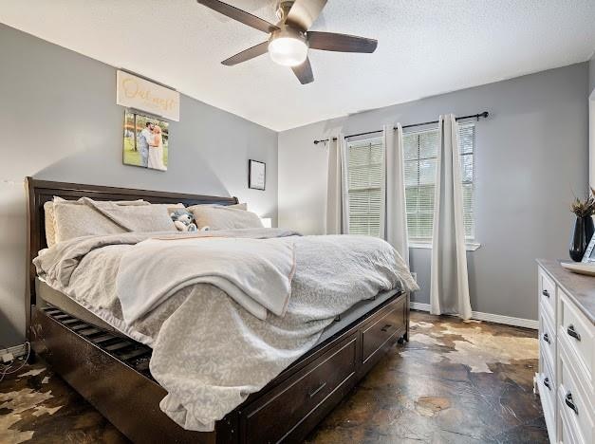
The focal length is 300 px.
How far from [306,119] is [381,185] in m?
1.40

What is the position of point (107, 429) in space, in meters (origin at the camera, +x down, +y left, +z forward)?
(0.97, 0.89, 1.41)

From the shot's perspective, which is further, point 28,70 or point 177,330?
point 28,70

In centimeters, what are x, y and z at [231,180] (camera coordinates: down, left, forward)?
(-53, 85, 389)

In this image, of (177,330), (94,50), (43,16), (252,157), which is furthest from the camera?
(252,157)

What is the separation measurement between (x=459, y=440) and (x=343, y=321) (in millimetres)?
706

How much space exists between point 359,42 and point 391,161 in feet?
6.13

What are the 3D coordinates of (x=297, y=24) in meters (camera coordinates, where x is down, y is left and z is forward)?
(-1.16, 0.00, 1.77)

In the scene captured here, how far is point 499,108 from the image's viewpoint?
3018 mm

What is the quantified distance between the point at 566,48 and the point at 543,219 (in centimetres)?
142

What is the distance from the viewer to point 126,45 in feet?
7.92

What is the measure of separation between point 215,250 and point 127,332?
0.45 m

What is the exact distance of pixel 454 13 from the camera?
6.67 feet

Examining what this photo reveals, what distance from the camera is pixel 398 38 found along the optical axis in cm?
232

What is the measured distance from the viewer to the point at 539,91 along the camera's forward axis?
283 cm

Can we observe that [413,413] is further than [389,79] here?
No

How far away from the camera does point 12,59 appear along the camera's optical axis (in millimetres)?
2199

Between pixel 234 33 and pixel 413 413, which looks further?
pixel 234 33

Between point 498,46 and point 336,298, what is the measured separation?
8.10 ft

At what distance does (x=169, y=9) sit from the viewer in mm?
2006

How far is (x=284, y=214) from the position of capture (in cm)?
462

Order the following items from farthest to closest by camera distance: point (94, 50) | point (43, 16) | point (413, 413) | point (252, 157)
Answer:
point (252, 157) → point (94, 50) → point (43, 16) → point (413, 413)

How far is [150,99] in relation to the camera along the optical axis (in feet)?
9.78
